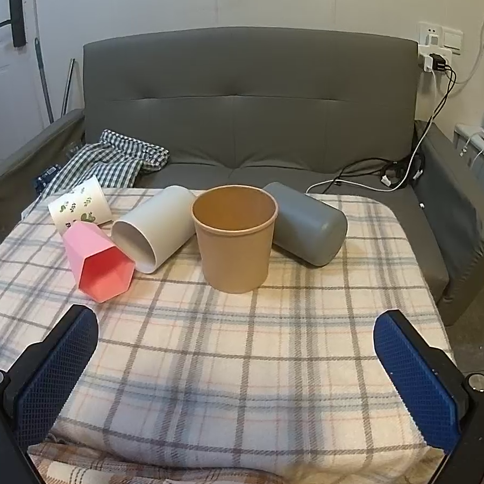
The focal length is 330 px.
Q: If this image were projected onto a thin translucent screen, which side of the gray cup at (311, 229) would the white cup at (149, 234) seem to be on, right or left, to someone standing beside the projector?
A) right
B) left
A: B) left
Q: To wedge a folded napkin into the gap between the gray cup at (311, 229) and the white cup at (149, 234), which side of the white cup at (149, 234) should it go against, from the camera's view: left or right?
A) right
B) left
A: A) right
